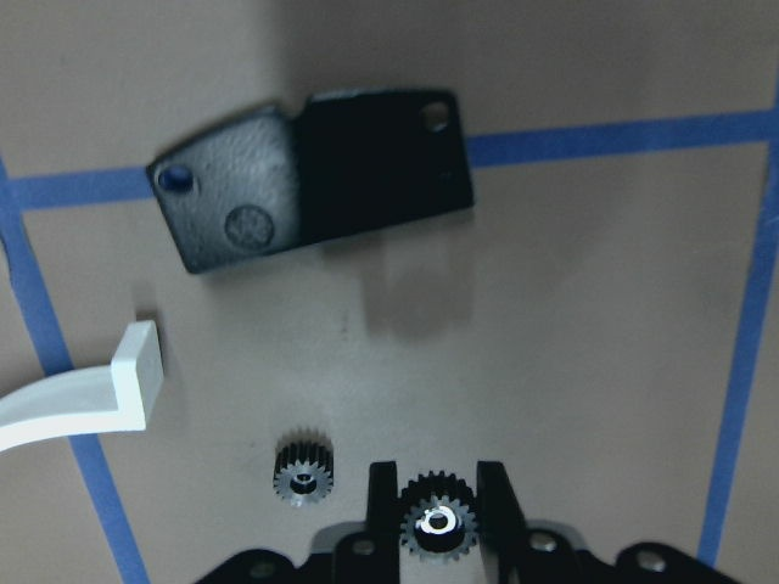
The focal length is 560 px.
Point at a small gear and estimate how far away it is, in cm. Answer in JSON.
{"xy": [437, 527], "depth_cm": 15.6}
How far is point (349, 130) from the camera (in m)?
0.152
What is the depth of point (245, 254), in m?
0.167
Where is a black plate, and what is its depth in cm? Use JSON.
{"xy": [315, 178], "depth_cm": 15.7}
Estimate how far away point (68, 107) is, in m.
0.150
